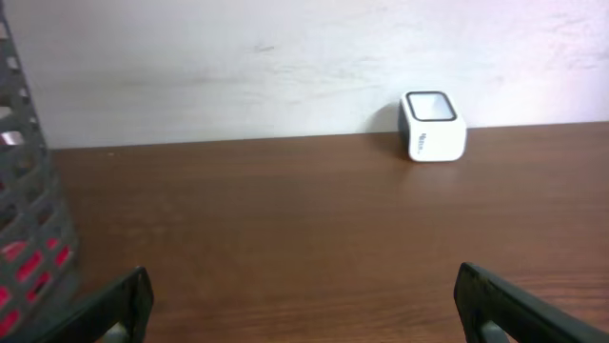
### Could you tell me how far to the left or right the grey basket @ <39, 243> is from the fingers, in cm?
22 to the left

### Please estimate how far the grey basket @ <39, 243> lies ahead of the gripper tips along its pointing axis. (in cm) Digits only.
13

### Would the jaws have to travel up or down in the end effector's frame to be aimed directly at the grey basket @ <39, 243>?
down

